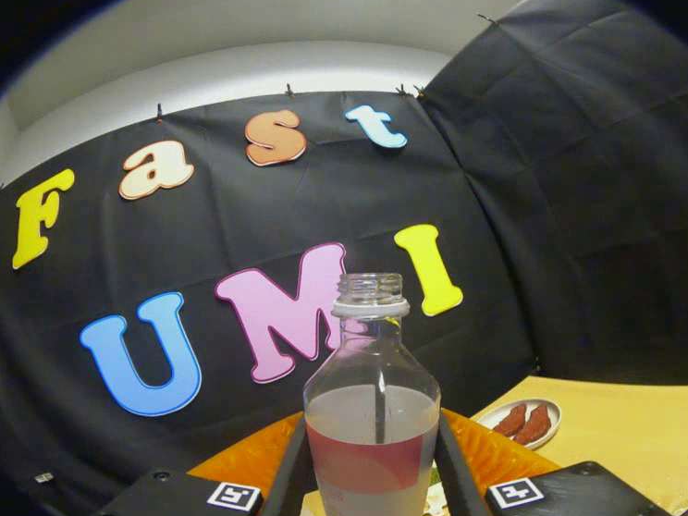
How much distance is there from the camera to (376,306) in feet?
0.37

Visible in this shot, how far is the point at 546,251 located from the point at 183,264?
3.573ft

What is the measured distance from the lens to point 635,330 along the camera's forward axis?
0.59 metres

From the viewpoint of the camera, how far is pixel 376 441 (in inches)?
3.63

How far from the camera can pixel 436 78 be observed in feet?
3.67

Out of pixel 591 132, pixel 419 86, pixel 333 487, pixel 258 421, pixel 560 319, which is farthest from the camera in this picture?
pixel 419 86

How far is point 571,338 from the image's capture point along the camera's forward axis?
80.8 cm

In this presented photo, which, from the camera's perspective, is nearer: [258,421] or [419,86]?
[258,421]

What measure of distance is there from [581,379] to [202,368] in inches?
47.73

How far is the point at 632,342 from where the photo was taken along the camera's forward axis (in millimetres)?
596

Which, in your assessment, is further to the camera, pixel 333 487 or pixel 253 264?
pixel 253 264

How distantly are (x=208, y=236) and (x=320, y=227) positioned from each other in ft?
0.95

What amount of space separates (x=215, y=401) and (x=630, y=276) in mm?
1185

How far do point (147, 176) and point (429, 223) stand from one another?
872 millimetres

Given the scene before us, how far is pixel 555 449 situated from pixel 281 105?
4.381 feet

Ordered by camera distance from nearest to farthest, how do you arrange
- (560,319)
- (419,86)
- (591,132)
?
(591,132), (560,319), (419,86)

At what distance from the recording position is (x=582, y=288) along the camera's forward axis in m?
0.77

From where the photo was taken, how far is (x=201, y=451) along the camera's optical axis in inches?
18.97

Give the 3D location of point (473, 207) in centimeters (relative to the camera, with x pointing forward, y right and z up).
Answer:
(103.0, 46.9, 22.4)

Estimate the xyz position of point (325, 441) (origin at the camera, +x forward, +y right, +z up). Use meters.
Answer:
(0.100, -0.010, -0.083)

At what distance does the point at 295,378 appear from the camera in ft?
2.04

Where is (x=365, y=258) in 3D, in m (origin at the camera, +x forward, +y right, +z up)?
(0.800, 0.057, -0.001)

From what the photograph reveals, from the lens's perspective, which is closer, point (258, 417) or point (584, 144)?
point (258, 417)
